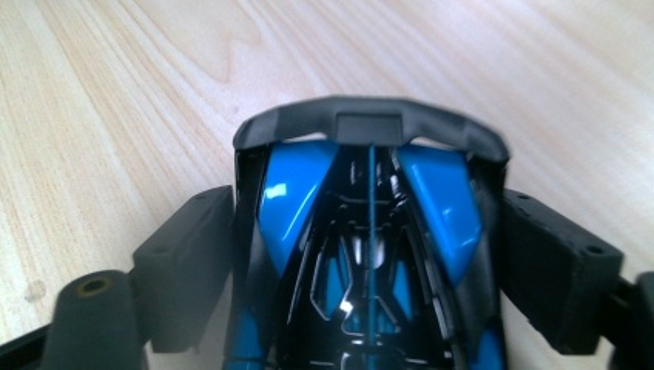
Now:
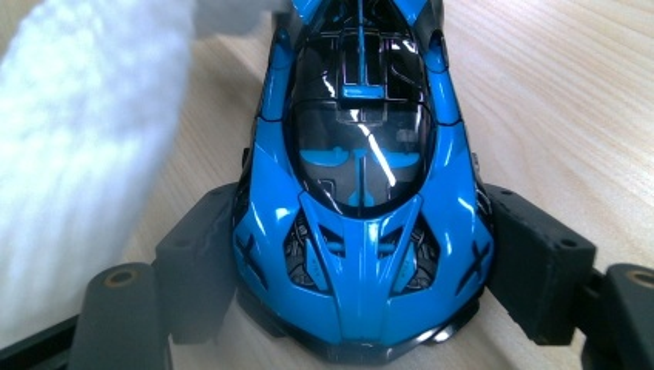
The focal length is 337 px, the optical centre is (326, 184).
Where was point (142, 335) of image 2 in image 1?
on the gripper
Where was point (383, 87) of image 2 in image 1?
moved
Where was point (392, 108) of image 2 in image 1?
moved
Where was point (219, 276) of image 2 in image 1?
on the gripper
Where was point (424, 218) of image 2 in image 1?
moved
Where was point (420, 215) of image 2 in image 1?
moved
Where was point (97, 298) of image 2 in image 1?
on the gripper
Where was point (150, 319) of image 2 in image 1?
on the gripper
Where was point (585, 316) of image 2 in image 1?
on the gripper
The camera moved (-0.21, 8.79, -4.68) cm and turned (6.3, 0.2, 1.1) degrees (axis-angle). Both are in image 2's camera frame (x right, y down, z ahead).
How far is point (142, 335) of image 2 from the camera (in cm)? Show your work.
Match in image 1: it moves with the camera, so can't triangulate
Depth ≈ 4.5 cm
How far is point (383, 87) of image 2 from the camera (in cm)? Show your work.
Match in image 1: it moved, so can't triangulate
Depth ≈ 8.4 cm
